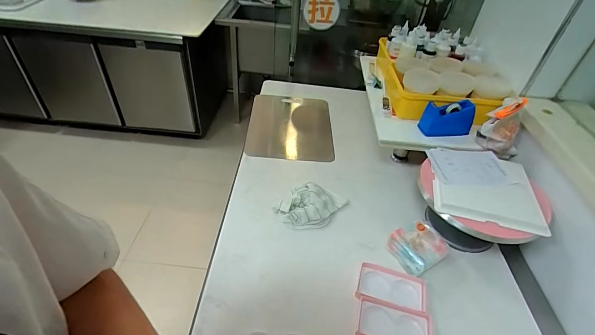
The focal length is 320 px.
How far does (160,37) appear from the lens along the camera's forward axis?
1796mm

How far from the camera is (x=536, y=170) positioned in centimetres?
85.4

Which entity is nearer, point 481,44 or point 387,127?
point 387,127

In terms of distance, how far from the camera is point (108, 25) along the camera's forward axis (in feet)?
6.057

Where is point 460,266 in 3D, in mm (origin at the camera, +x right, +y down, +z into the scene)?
(394, 239, 776)

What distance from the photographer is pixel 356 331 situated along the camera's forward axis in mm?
631

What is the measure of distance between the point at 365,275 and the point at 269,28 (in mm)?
1840

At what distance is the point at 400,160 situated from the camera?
108.9 cm

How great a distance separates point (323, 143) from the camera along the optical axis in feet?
3.754

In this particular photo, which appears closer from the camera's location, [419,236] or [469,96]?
[419,236]

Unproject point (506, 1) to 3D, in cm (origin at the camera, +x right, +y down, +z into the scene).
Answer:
(75.0, -59.4, 115.0)

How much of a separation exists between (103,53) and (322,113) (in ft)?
5.020

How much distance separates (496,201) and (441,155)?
0.184 meters

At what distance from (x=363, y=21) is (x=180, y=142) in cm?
157.4

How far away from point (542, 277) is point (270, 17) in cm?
207.7

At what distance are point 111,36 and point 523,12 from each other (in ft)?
6.598

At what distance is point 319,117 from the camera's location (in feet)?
3.867

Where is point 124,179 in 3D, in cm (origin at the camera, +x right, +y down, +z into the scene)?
(-101.9, 7.1, 189.5)

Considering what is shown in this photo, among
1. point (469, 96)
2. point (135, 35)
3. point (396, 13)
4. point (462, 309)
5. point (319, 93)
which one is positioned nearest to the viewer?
point (462, 309)

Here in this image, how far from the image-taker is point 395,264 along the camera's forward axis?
74.9 centimetres

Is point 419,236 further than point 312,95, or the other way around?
point 312,95

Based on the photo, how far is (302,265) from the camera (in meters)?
0.740

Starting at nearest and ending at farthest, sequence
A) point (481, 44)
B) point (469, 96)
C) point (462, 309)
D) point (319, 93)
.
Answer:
point (462, 309) → point (469, 96) → point (481, 44) → point (319, 93)
